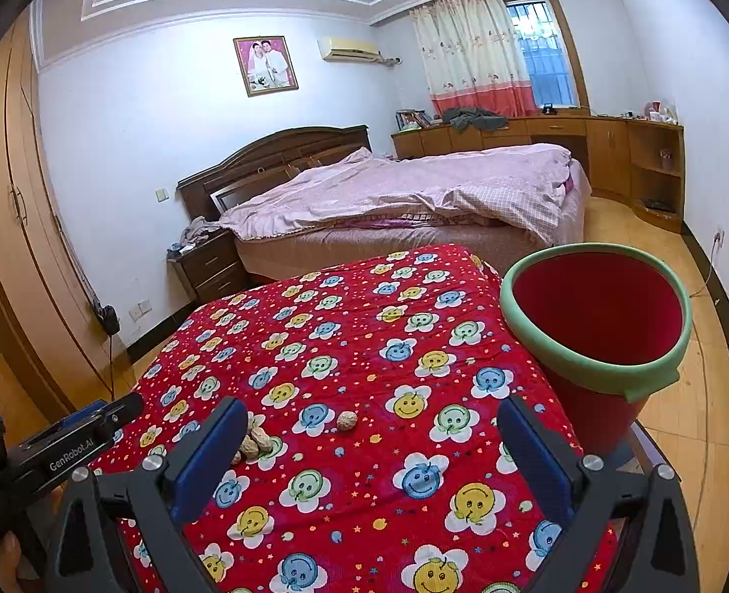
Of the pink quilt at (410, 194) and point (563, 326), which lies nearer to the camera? Point (563, 326)
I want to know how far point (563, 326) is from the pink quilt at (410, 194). 77.7 centimetres
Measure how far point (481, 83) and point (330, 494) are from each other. 374.5 centimetres
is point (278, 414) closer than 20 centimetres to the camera No
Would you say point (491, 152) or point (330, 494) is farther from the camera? Point (491, 152)
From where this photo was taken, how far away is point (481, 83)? 261.4 centimetres
